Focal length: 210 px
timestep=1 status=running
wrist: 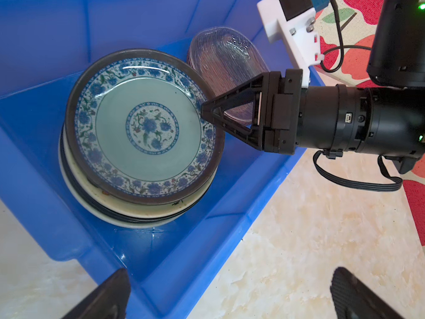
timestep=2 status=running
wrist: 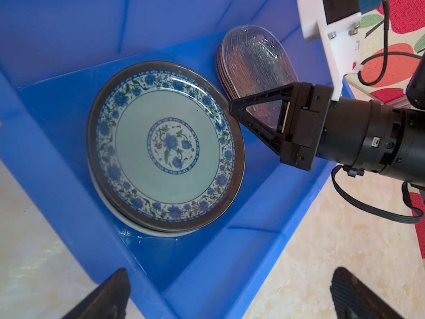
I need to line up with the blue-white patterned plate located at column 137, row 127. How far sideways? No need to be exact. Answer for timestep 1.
Measured left/right from the fingertips, the blue-white patterned plate located at column 137, row 127 sits 95 millimetres to the left.
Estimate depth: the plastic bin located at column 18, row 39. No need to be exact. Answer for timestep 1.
The range from the camera to the plastic bin located at column 18, row 39 is 161 millimetres.
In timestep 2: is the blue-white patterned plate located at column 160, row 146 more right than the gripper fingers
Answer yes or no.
No.
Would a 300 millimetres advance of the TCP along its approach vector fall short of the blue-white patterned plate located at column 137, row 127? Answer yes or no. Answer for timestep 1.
No.
